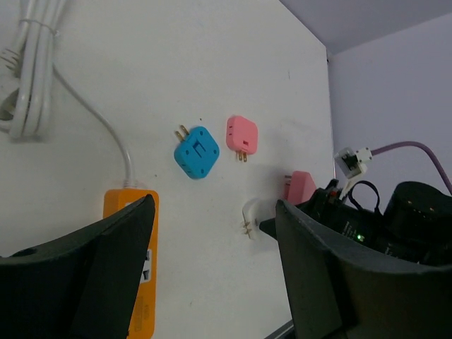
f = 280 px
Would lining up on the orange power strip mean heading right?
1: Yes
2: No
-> 2: No
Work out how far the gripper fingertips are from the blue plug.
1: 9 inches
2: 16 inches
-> 1: 9 inches
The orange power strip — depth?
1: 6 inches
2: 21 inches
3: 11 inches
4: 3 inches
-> 3: 11 inches
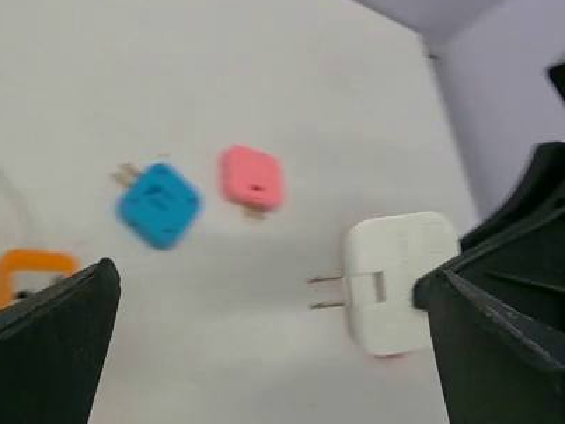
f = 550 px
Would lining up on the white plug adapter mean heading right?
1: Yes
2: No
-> 1: Yes
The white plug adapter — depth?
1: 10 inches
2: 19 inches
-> 1: 10 inches
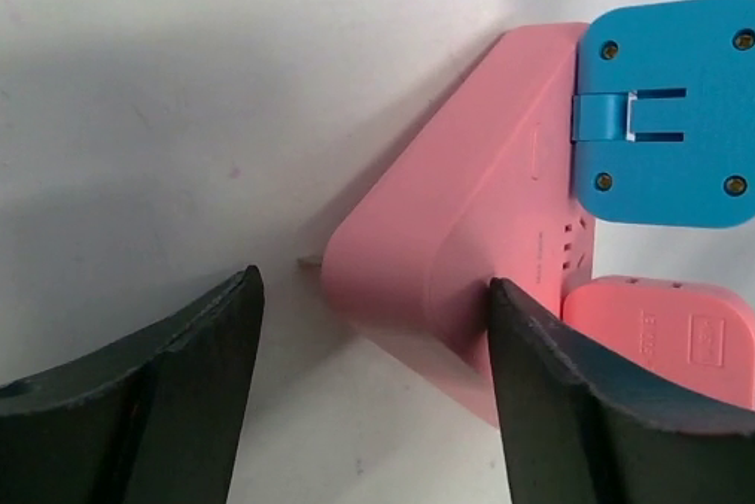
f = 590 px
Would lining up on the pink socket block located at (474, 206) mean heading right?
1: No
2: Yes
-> 2: Yes
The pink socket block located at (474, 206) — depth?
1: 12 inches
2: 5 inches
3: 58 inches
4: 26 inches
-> 2: 5 inches
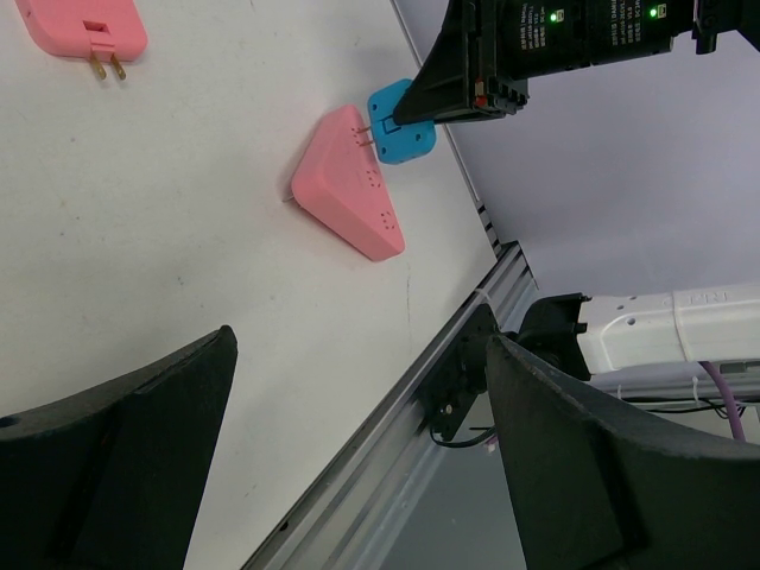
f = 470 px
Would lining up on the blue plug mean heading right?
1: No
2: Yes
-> 2: Yes
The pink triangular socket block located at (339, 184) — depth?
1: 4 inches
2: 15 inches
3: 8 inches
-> 2: 15 inches
